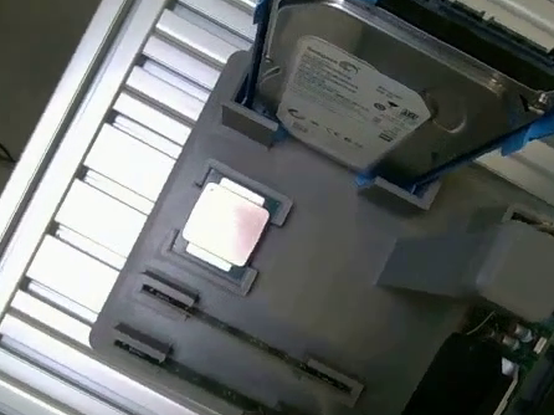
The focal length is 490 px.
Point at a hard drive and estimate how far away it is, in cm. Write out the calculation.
Pixel: (378, 86)
Endpoints: (272, 9), (502, 134)
Size in the image = √((502 − 272)² + (134 − 9)²) = 262 px
True size ≈ 9.8 cm
Depth = focal length × true size / size in the image = 490 × 9.8 / 262 = 18.3 cm
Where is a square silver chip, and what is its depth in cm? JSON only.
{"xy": [226, 224], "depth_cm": 28.9}
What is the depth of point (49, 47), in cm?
108.2
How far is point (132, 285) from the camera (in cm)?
30.3
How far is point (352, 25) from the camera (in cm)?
16.2
